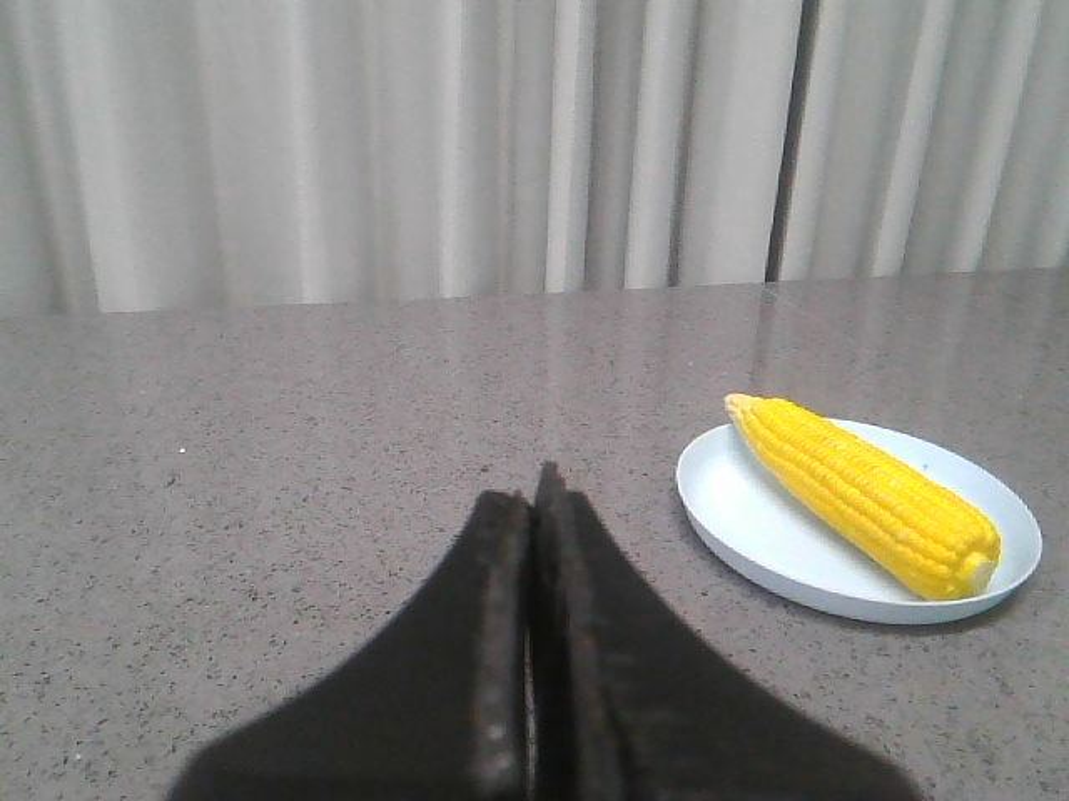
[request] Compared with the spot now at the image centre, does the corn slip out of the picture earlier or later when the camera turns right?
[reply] later
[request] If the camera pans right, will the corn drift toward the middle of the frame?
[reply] yes
